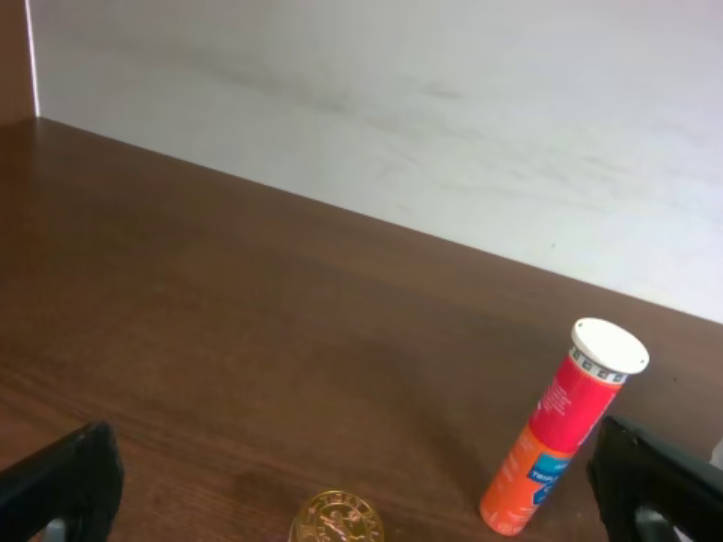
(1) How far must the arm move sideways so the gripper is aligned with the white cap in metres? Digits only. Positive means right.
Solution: 0.108
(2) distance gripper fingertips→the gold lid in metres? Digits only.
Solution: 0.193
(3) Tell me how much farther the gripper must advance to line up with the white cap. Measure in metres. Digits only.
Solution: 0.108
